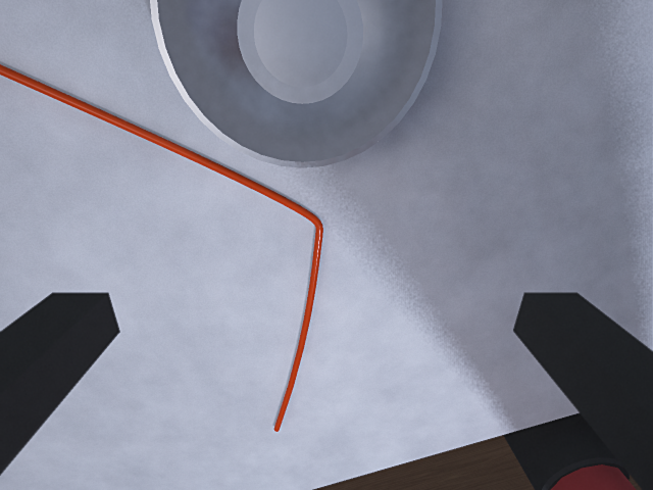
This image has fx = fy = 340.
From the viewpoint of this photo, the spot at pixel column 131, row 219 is 221 mm away.
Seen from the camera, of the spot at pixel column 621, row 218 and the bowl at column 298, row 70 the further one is the spot at pixel column 621, row 218.
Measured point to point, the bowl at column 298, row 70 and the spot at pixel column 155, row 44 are 78 mm apart.
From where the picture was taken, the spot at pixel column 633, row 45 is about 195 mm away.
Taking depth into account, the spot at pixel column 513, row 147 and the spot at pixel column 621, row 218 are 104 mm apart.
